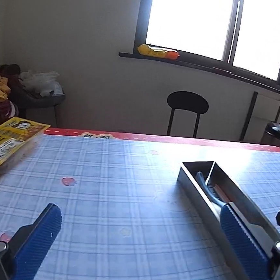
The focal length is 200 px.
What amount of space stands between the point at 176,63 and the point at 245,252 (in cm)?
123.0

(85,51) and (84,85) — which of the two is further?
(84,85)

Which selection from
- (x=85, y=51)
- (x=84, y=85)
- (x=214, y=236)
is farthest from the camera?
(x=84, y=85)

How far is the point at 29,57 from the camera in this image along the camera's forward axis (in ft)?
3.35

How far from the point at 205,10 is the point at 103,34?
0.75m

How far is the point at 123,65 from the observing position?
1.15m

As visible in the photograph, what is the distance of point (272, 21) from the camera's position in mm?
1214

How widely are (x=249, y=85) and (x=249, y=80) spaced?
41 millimetres

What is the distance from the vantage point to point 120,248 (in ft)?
0.78

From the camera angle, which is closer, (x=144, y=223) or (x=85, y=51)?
(x=144, y=223)

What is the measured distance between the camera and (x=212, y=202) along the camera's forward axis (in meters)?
0.33

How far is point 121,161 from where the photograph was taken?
1.418ft

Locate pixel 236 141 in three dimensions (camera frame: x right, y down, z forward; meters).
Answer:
(0.794, 0.000, 1.511)

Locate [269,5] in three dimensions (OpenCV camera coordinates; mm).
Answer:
(1104, -1181, 1143)

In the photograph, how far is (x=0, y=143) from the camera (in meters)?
0.34

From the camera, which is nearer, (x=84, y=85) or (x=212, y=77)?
(x=84, y=85)

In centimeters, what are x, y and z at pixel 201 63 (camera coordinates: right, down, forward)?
(43.0, -54.8, 129.6)

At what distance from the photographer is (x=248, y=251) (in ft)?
0.23

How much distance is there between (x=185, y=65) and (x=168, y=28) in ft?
0.99

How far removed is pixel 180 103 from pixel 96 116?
0.54 metres

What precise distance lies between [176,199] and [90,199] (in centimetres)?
15.1

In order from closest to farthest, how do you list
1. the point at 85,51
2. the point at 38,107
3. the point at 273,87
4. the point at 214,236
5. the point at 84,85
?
the point at 214,236, the point at 38,107, the point at 85,51, the point at 84,85, the point at 273,87

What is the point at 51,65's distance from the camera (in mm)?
1073
